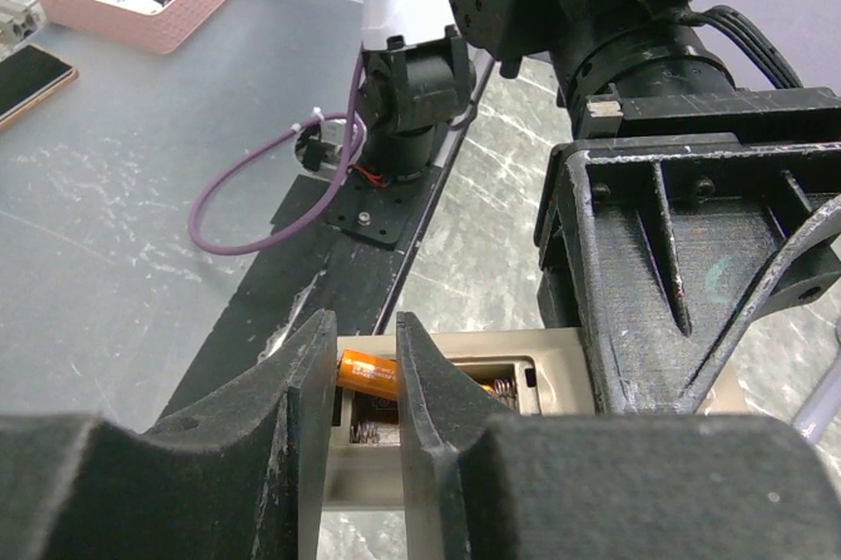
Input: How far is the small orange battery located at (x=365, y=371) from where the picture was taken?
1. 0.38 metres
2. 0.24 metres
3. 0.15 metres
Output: 3. 0.15 metres
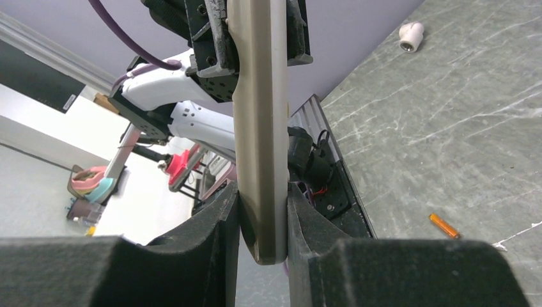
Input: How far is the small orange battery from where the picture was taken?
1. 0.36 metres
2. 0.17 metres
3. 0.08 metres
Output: 1. 0.36 metres
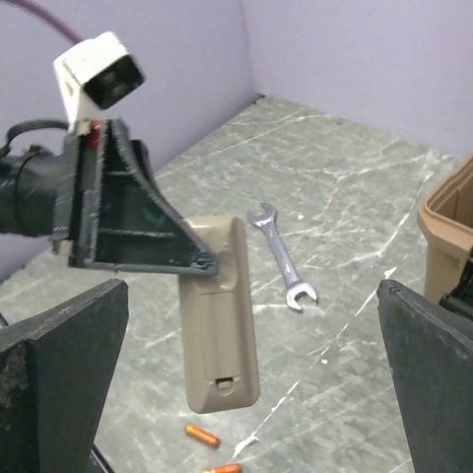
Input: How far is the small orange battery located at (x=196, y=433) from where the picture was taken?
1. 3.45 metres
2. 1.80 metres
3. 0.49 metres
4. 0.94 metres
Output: 3. 0.49 metres
